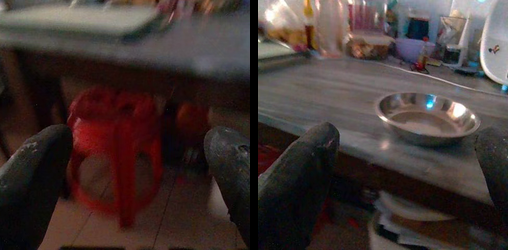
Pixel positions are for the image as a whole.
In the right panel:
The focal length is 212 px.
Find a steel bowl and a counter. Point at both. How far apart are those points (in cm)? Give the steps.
Steel bowl: pixel (427, 116), depth ≈ 29.7 cm
Counter: pixel (329, 88), depth ≈ 38.5 cm
Difference in the image plane ≈ 17.2 cm
Depth difference = 38.5 - 29.7 = 8.8 cm
Straight-line distance = √(difference in the image plane² + depth difference²) = √(17.2² + 8.8²) = 19.3 cm
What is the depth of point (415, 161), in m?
0.21
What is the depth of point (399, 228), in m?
0.60
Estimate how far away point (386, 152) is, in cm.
21.6
